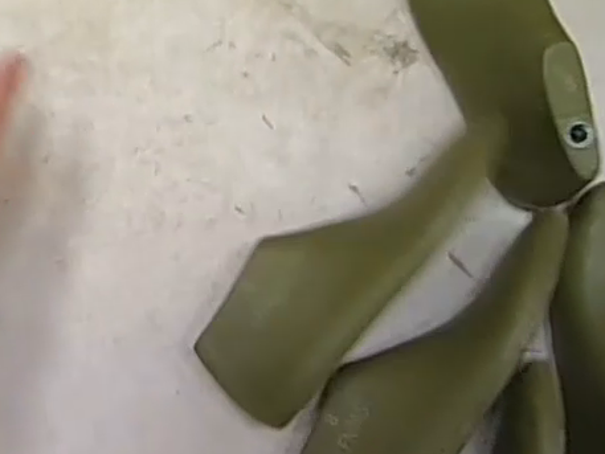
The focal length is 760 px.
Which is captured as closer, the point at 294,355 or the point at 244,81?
the point at 294,355

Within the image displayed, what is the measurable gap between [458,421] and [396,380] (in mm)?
46

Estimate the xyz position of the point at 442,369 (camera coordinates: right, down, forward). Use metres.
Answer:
(0.087, 0.091, 0.493)

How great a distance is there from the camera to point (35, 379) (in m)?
0.514

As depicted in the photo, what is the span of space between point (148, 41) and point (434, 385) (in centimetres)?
31.0

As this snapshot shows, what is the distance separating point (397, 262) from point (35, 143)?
0.266m

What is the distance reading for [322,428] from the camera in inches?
19.83

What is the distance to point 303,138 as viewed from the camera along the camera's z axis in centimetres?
55.3

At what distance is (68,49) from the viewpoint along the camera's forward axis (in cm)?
54.1

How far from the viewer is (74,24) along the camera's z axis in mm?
544

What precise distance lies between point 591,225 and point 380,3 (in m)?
0.216

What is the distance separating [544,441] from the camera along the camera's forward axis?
475mm

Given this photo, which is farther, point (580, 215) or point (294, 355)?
point (580, 215)

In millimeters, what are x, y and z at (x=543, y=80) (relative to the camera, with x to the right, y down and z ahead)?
(146, -90, 488)

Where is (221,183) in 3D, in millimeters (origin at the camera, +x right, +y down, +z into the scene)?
(-59, -31, 544)

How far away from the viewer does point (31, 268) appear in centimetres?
51.8

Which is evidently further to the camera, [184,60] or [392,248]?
[184,60]

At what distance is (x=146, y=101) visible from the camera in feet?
1.778

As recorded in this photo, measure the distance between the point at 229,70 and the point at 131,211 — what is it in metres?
0.124

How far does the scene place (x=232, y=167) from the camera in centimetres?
54.6

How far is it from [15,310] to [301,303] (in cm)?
20.1
